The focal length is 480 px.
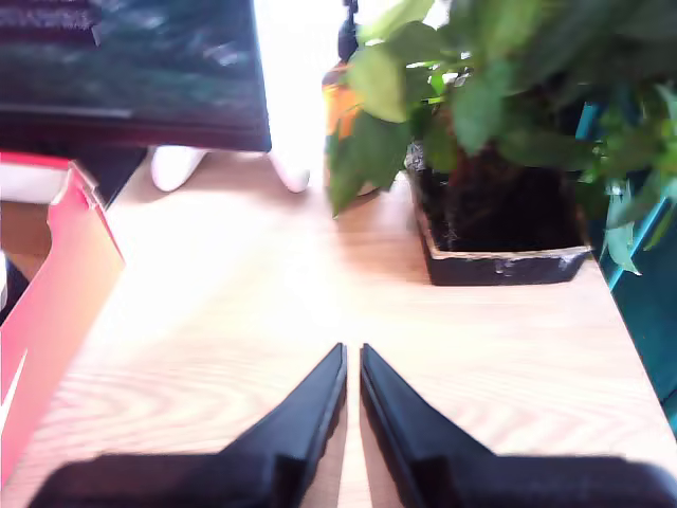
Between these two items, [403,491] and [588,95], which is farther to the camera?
[588,95]

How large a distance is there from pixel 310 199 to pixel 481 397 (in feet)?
0.813

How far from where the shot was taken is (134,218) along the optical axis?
466 millimetres

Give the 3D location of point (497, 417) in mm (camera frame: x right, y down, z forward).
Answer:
(101, 108, 320)

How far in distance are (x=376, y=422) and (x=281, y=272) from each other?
32.2 centimetres

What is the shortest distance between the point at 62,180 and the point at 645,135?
1.229ft

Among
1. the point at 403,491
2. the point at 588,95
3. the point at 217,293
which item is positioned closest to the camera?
the point at 403,491

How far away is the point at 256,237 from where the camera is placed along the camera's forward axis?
443 mm

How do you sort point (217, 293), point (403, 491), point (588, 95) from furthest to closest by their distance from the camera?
1. point (217, 293)
2. point (588, 95)
3. point (403, 491)

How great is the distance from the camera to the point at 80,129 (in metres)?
0.354

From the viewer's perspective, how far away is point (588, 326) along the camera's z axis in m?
0.367

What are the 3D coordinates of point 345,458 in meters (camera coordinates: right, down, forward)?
(0.000, 0.129, 0.304)

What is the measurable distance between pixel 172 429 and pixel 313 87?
0.307 metres

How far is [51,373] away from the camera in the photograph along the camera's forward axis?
325mm

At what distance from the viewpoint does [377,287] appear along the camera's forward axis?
39.8cm

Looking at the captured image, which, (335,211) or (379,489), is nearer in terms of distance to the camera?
(379,489)

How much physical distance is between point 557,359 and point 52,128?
0.406 m

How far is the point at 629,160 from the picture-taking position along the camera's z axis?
0.944 feet

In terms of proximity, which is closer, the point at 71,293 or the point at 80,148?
the point at 71,293

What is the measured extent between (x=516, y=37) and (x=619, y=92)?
8.1cm

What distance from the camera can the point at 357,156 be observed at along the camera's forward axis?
0.341m

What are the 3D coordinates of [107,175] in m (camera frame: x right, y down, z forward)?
(-0.249, -0.083, 0.507)

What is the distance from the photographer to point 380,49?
0.987ft
